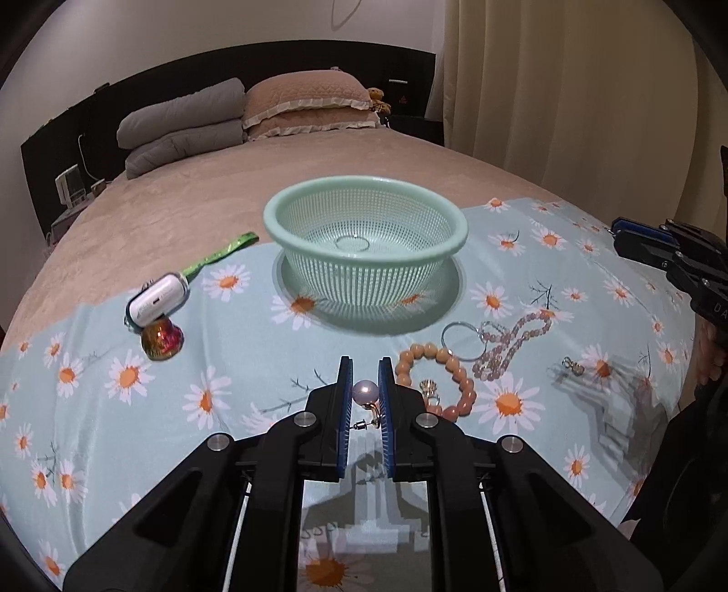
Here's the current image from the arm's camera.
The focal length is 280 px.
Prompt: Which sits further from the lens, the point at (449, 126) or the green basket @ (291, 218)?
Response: the point at (449, 126)

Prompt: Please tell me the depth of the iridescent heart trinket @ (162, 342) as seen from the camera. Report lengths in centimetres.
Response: 21.4 cm

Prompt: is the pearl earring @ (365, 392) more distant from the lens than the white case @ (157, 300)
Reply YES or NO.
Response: NO

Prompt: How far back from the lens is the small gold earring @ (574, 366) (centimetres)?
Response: 21.8 cm

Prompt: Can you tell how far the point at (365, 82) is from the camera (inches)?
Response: 57.2 in

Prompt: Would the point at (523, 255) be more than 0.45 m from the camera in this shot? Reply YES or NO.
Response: NO

